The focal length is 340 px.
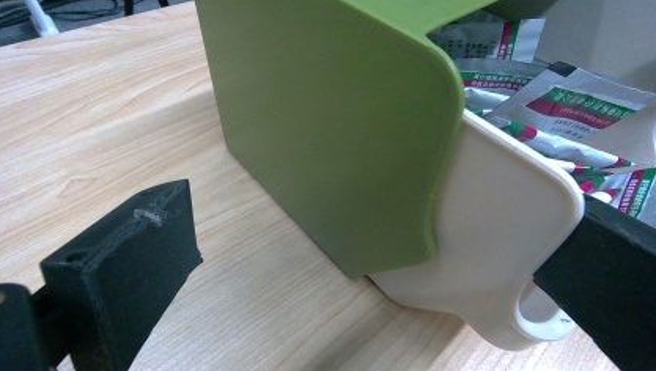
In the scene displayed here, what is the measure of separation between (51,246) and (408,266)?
0.18 m

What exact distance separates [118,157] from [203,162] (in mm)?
54

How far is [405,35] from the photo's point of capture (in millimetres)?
81

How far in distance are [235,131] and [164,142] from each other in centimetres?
6.3

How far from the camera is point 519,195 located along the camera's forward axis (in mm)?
73

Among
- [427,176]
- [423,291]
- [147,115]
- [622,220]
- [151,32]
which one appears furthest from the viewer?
[151,32]

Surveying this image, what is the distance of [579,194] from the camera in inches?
2.59

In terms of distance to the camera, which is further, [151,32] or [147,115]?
[151,32]

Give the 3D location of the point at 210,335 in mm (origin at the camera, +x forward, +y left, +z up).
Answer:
(155, 54, -69)

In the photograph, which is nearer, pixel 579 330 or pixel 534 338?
pixel 534 338

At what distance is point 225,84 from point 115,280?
135 mm

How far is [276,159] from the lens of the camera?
0.566ft

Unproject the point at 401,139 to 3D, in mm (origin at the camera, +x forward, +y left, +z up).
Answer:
(98, -21, 13)

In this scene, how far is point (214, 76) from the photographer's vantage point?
0.596 ft

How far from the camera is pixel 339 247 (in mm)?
166

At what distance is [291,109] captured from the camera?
13.8 cm

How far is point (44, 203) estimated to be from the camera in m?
0.19

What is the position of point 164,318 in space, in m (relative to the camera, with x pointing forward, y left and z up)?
(0.158, 0.076, -0.062)

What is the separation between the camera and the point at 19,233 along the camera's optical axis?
178mm

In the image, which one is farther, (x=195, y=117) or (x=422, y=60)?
(x=195, y=117)

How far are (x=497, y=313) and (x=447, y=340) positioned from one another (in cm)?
7.5

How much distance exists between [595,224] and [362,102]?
6.5 cm

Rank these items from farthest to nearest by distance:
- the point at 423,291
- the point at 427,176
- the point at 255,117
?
the point at 255,117 → the point at 423,291 → the point at 427,176
